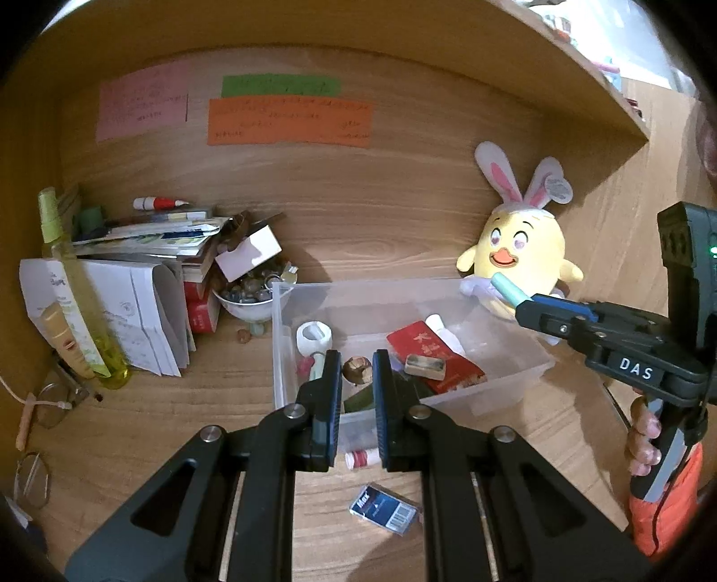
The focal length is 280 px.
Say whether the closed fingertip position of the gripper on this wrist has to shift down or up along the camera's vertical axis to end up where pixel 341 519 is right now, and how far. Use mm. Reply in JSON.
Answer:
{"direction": "down", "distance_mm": 139}

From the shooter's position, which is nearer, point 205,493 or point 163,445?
point 205,493

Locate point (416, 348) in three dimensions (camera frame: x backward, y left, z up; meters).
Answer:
(-0.307, -0.068, -0.069)

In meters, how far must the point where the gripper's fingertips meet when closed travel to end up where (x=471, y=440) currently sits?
0.072

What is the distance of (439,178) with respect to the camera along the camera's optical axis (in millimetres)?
374

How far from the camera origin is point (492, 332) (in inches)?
12.25

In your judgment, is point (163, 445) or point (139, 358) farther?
point (139, 358)

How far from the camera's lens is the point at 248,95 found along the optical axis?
24.8 centimetres

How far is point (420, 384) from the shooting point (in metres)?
0.246

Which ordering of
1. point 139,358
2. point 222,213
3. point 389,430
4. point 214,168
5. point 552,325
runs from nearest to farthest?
point 389,430, point 552,325, point 139,358, point 214,168, point 222,213

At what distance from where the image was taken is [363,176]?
34.7cm

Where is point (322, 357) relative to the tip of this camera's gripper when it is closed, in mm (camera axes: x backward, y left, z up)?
(-142, 36, -34)

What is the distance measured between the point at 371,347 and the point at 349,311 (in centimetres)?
5.0

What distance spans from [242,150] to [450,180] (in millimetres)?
298

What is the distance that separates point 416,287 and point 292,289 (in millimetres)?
141

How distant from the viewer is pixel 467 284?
1.122ft

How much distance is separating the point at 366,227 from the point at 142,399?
1.195 ft

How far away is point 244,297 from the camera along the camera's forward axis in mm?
288

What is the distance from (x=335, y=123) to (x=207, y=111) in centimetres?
16.4

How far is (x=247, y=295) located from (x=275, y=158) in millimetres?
171

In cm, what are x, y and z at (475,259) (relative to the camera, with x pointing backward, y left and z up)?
(-41.7, -19.1, 4.9)

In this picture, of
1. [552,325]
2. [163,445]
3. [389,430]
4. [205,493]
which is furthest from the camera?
[163,445]

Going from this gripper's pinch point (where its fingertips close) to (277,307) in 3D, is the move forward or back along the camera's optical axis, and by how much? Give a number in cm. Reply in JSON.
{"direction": "forward", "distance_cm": 11.2}

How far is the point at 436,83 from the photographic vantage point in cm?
28.9

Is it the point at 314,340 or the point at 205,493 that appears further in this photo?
the point at 314,340

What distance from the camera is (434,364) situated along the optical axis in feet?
0.842

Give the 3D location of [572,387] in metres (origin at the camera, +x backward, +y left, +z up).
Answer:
(-0.277, -0.295, -0.135)
